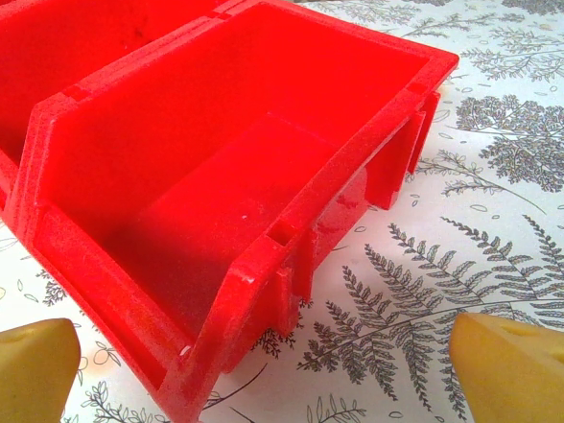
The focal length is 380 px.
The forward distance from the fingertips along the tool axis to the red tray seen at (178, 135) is 13.5 cm.
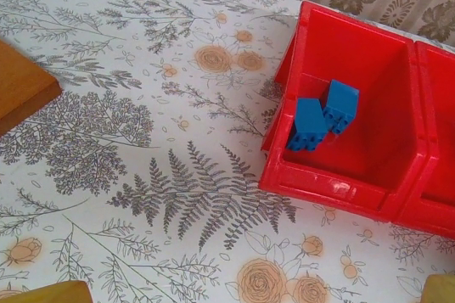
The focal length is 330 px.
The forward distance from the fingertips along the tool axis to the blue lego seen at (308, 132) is 21.6 cm.
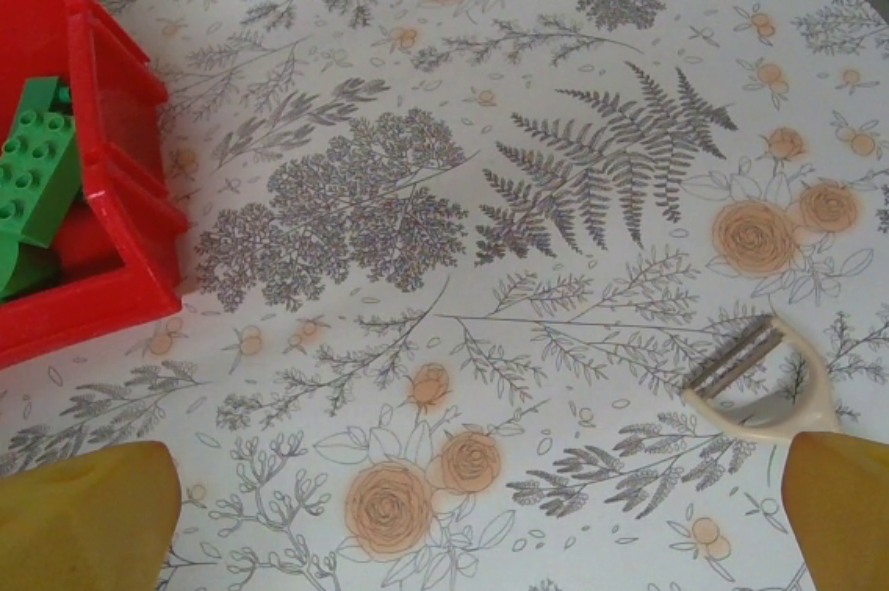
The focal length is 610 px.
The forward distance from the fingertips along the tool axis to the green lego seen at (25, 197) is 19.8 cm.
